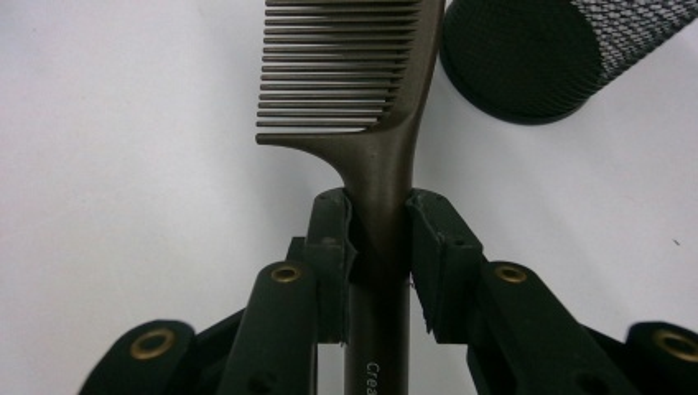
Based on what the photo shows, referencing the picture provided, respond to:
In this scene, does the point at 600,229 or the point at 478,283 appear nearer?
the point at 478,283

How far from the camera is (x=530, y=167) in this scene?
16.7cm

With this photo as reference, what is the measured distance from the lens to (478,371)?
0.220 ft

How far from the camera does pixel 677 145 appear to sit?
17.4cm

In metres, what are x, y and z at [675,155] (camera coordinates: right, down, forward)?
(0.159, -0.020, 0.173)

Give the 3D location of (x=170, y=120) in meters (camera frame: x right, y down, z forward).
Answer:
(-0.081, -0.034, 0.161)

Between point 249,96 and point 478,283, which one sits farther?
point 249,96

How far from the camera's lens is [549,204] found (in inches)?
6.39

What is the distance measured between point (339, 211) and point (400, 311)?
31 millimetres

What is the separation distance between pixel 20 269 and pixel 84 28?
0.374 ft

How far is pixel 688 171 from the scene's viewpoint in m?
0.171

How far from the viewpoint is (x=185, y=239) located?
148 millimetres

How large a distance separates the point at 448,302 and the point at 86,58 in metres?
0.192

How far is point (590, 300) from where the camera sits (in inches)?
5.98

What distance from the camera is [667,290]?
155mm

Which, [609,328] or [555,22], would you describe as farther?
[609,328]

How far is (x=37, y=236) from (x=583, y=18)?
0.217 m

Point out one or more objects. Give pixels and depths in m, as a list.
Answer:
- comb (374, 173): 0.091 m
